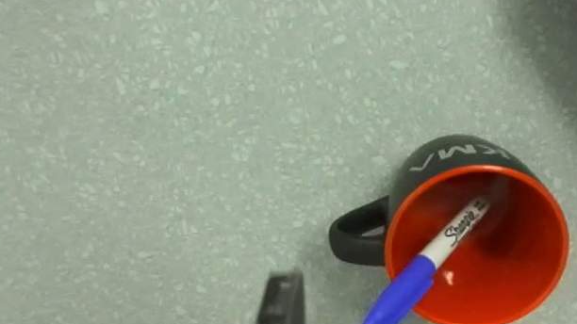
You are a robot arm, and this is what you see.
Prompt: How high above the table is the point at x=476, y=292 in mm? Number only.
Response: 58

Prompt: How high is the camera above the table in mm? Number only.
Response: 394

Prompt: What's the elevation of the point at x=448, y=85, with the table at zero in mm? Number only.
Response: 0

